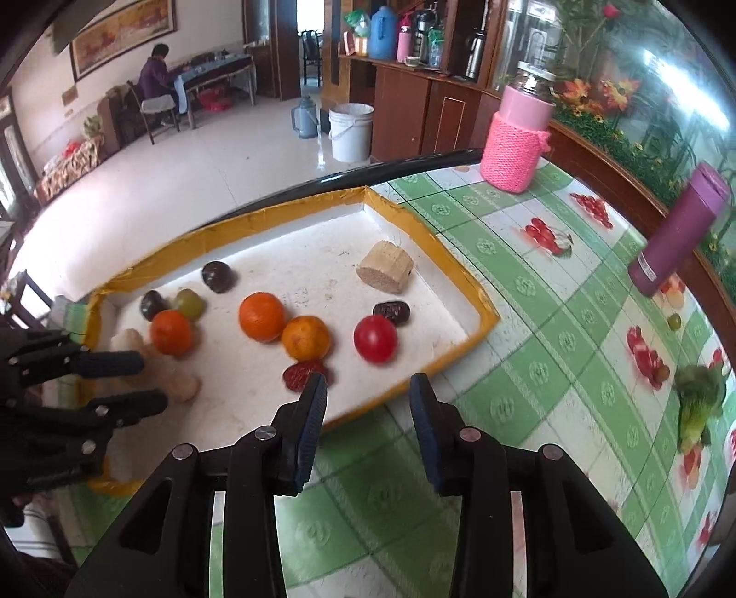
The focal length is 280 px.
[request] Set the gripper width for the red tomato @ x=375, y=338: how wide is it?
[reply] Around 2.9 centimeters across.
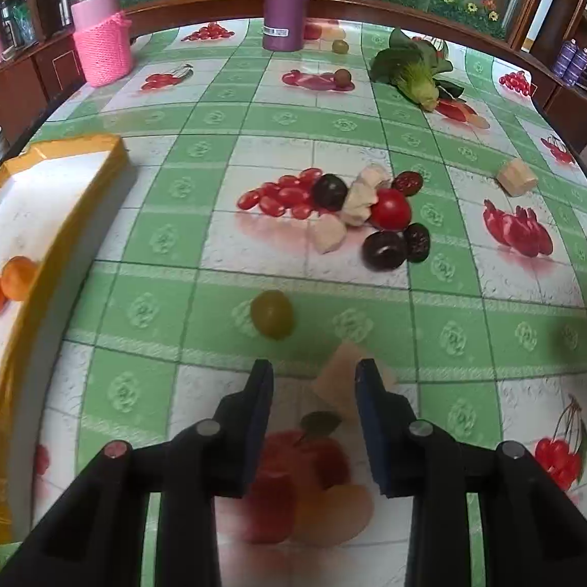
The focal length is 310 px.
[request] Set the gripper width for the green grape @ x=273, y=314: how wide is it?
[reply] Around 2.4 centimeters across.
